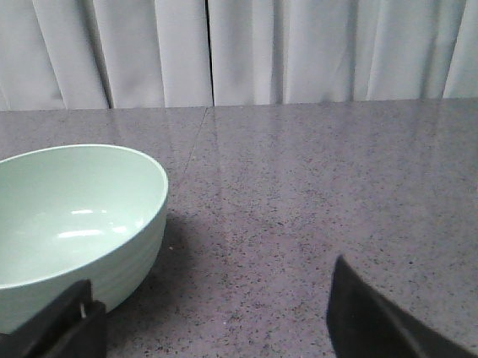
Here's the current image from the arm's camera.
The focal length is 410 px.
[request] How far must I translate sideways so my jaws align with the bowl located at (43, 219), in inches? Answer in JSON. Positive means left.
[reply] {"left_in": 6.5}
[request] Tell me whether the jaws would still fall short of the bowl located at (43, 219) once pushed 20 in along their axis. Answer in JSON.
[reply] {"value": false}
